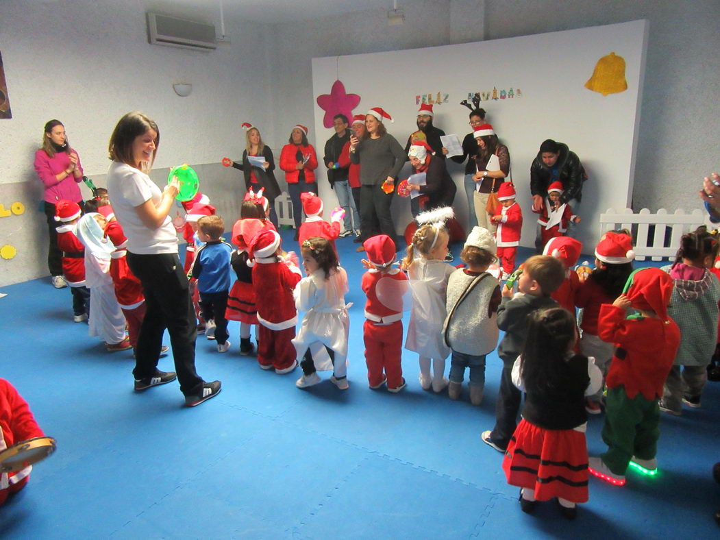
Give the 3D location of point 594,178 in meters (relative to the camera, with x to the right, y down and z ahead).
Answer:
(2.70, -1.05, 5.92)

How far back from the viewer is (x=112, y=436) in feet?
9.57

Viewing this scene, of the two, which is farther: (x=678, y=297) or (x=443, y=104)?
(x=443, y=104)

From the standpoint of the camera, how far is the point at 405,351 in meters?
3.90

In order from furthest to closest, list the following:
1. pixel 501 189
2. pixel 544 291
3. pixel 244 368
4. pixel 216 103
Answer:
pixel 216 103, pixel 501 189, pixel 244 368, pixel 544 291

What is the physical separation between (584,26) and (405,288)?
482 centimetres

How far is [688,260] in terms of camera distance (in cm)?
266

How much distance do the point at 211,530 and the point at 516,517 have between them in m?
1.31

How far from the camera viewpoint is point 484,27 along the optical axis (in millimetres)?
6672

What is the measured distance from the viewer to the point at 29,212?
19.5 ft

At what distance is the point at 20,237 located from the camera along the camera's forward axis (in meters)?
5.93

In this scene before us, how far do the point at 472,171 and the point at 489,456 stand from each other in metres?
4.51

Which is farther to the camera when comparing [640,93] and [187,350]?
[640,93]

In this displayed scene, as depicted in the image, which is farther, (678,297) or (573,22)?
(573,22)

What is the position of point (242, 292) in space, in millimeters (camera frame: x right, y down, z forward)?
(-853, 167, 3742)

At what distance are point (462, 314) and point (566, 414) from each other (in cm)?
91

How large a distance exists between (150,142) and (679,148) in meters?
5.64

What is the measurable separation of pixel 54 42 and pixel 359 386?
558 centimetres

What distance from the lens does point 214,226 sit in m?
3.74

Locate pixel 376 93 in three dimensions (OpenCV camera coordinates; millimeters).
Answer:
(235, -2519, 7344)

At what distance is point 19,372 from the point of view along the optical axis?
12.3ft

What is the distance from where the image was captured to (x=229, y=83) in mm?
8297

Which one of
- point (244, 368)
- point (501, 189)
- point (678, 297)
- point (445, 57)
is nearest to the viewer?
point (678, 297)
